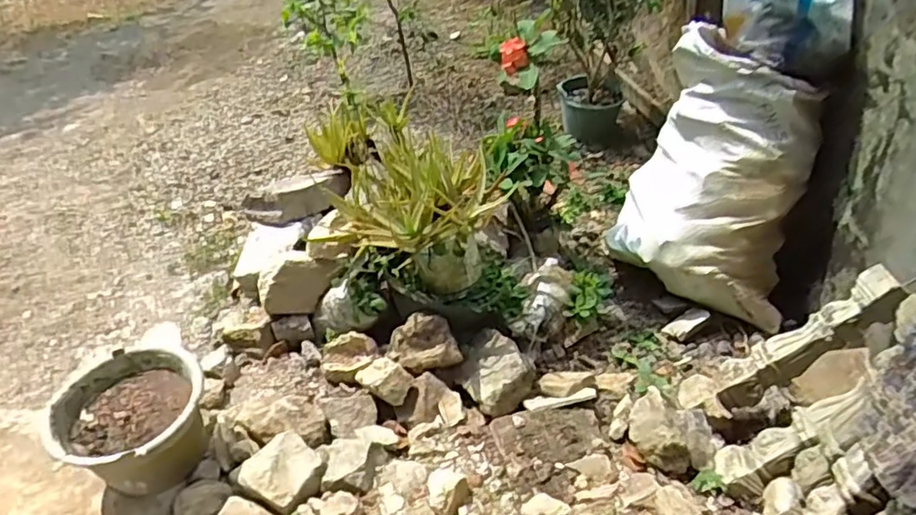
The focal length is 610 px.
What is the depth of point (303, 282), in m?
1.615
